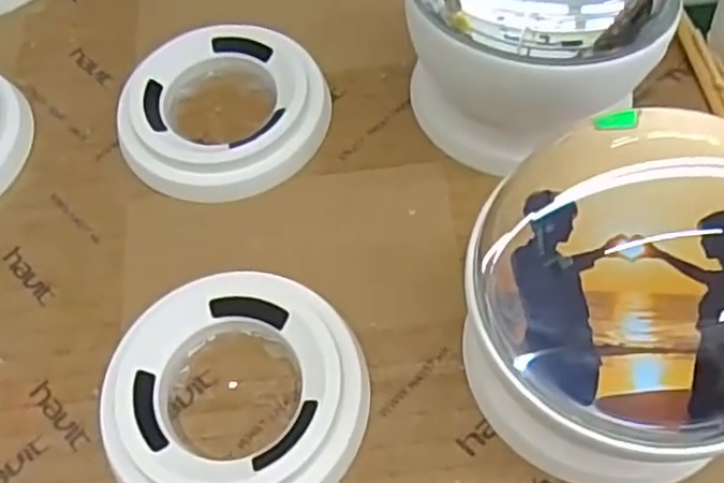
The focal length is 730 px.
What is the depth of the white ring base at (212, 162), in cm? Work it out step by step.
Edges: (116, 112), (331, 112)
Physical size ≈ 7.4 cm
Size in pixels = 331 − 116 = 215 px
Depth = focal length × physical size / size in pixels = 730 × 7.4 / 215 = 25.1 cm
